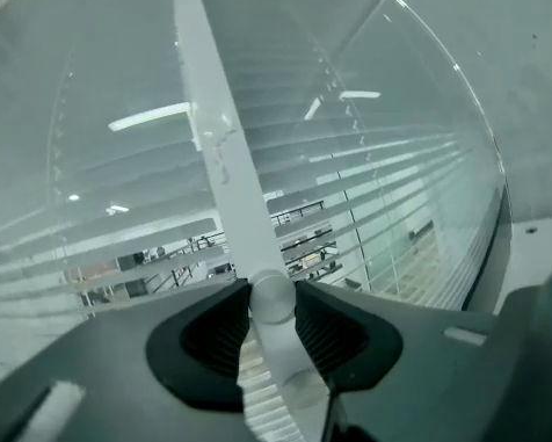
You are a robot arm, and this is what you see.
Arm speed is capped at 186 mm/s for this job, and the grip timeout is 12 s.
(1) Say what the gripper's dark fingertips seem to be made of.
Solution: They seem to be made of black rubber or soft plastic.
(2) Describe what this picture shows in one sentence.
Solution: A gripper with two dark fingers is in front of a window with horizontal blinds, with a long pale bar running between the fingers and a room visible through the slats.
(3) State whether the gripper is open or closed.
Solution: The gripper is mostly closed, with its fingertips close together around a pale round part.
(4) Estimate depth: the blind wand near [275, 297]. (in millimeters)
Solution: approximately 104 mm
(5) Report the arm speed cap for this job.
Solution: The arm speed is capped at 186 mm/s.
